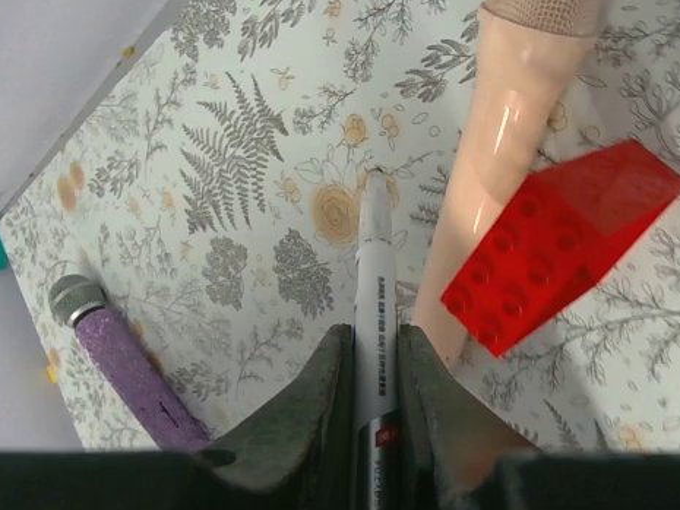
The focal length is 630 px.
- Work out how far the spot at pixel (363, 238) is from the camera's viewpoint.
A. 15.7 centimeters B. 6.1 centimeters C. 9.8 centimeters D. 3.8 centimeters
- A. 15.7 centimeters
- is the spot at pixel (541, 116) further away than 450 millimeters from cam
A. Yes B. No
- B. No
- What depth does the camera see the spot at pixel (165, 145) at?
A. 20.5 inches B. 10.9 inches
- A. 20.5 inches
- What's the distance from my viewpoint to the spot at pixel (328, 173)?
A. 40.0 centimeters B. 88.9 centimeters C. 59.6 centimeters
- A. 40.0 centimeters
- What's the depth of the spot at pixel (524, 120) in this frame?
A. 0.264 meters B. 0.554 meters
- A. 0.264 meters
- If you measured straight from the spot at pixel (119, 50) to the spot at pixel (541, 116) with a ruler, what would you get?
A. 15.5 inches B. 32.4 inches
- A. 15.5 inches
